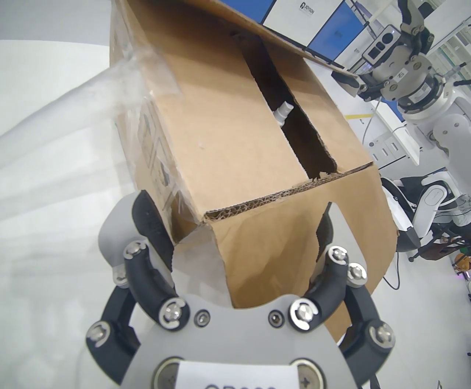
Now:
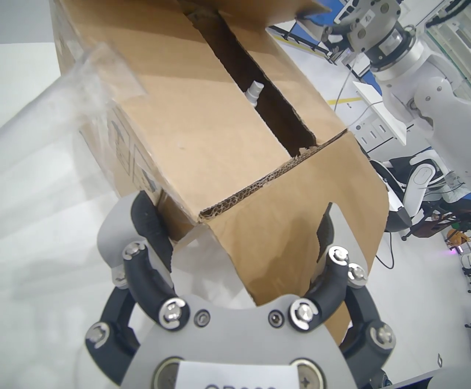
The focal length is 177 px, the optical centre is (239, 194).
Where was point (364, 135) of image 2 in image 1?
[376, 151]
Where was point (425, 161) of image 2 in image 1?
[437, 183]
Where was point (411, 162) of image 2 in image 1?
[423, 182]
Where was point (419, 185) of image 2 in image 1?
[430, 206]
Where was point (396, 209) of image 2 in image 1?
[405, 229]
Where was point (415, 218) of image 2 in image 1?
[424, 239]
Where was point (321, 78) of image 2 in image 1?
[335, 93]
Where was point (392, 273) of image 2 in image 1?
[397, 293]
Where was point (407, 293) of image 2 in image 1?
[411, 315]
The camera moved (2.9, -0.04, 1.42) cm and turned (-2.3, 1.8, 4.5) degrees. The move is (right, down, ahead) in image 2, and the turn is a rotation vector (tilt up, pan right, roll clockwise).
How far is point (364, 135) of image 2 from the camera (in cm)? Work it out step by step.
Same point in image 1: (376, 151)
Lens distortion: small
Without the rotation = (376, 151) rotated by (2.3, -1.8, -4.5) degrees = (365, 134)
Disparity in x = 365 - 364 = 1 px, too small to triangulate
Depth by eye: about 249.6 cm
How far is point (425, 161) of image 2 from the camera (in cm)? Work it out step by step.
Same point in image 1: (437, 183)
Lens distortion: too large to triangulate
Depth by eye: about 132.0 cm
